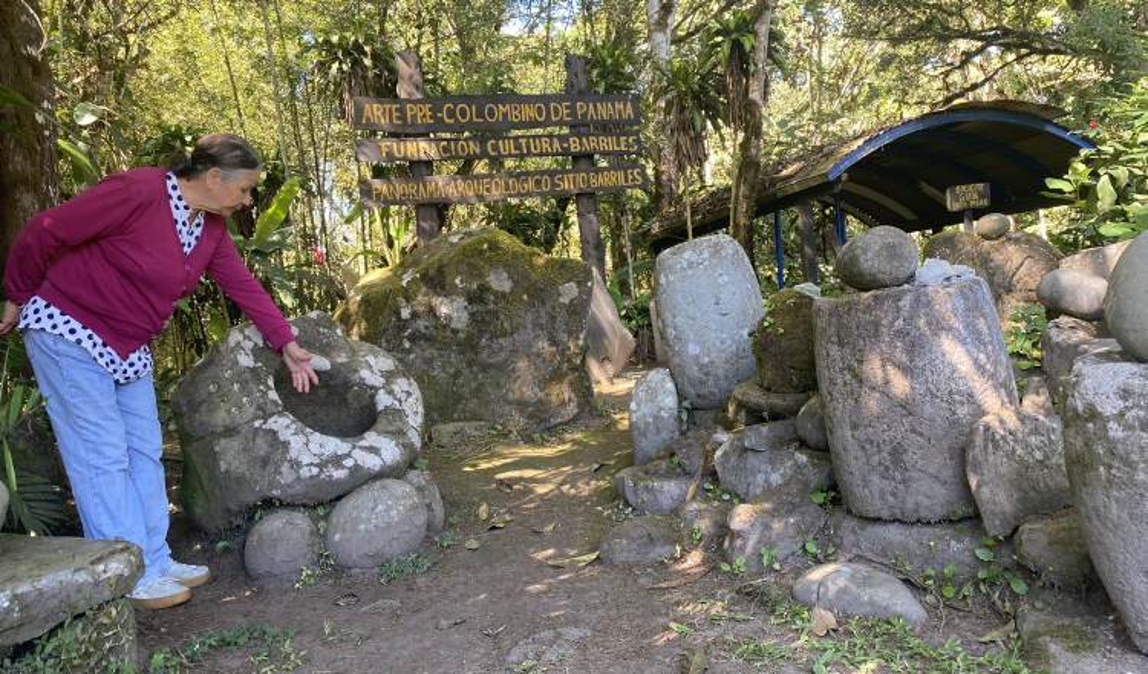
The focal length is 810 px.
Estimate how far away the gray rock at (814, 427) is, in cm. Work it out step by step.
Edge pixels: (812, 396), (823, 451)
Physical size ≈ 26.9 cm
Size in pixels = √((823 - 812)² + (451 - 396)²) = 56 px
Depth = focal length · physical size / size in pixels = 810 · 26.9 / 56 = 389.1 cm
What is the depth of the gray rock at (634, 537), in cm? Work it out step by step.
Edge pixels: (599, 544), (679, 538)
Physical size ≈ 37.5 cm
Size in pixels = √((679 - 599)² + (544 - 538)²) = 80 px
Depth = focal length · physical size / size in pixels = 810 · 37.5 / 80 = 379.7 cm
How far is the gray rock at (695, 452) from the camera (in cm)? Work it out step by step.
Edge pixels: (719, 426), (682, 469)
Physical size ≈ 30.9 cm
Size in pixels = √((719 - 682)² + (469 - 426)²) = 57 px
Depth = focal length · physical size / size in pixels = 810 · 30.9 / 57 = 439.1 cm
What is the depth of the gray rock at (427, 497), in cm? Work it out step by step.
Edge pixels: (414, 469), (442, 530)
Physical size ≈ 35.0 cm
Size in pixels = √((442 - 414)² + (530 - 469)²) = 67 px
Depth = focal length · physical size / size in pixels = 810 · 35.0 / 67 = 423.1 cm
